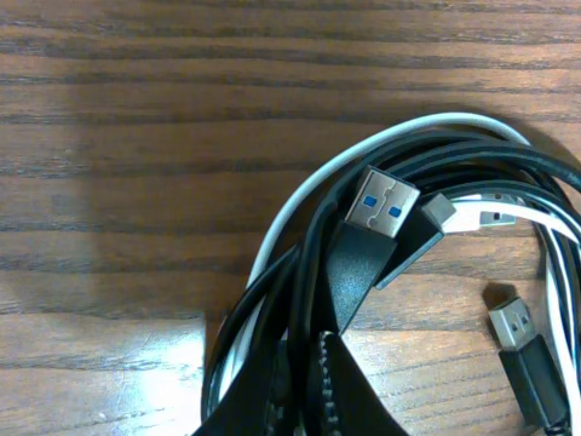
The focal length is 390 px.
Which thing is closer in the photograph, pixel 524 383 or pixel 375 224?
pixel 375 224

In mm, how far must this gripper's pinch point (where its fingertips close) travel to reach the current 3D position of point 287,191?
41

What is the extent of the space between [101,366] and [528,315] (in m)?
0.125

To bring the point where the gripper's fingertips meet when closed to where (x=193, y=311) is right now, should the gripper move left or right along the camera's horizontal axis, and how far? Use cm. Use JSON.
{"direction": "left", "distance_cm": 2.7}

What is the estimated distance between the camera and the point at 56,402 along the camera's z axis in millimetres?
104

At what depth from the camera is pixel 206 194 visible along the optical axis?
0.098 metres

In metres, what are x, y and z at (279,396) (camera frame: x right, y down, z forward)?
(-0.002, 0.033, 0.072)

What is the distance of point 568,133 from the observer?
0.111 m

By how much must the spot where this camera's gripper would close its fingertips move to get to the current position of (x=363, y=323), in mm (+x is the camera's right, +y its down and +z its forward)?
(20, -3, 18)

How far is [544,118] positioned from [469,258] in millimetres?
45

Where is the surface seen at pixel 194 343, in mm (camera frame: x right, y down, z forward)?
(-26, 34, 106)

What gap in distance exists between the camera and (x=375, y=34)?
0.097 m

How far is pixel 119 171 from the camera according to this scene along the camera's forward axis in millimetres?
94

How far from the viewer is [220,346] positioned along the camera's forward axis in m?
0.099

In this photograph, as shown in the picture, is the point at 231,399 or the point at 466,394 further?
the point at 466,394

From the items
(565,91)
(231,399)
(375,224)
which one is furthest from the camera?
(565,91)

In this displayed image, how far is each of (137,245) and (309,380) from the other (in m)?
0.053

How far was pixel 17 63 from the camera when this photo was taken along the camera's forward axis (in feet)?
0.283

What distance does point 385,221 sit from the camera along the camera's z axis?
87 mm

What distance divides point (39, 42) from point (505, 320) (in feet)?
0.465

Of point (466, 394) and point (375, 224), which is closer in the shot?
point (375, 224)

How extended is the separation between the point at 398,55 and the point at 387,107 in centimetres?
1.3

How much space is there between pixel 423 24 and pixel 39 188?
10.1 cm

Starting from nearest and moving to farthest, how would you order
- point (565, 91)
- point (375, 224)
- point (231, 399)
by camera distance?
point (231, 399)
point (375, 224)
point (565, 91)

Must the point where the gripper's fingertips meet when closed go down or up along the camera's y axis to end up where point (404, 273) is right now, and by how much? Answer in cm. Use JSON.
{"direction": "up", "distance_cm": 1.8}

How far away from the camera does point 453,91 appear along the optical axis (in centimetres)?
10.3

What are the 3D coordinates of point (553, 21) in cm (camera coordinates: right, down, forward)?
(7.1, -5.3, 10.4)
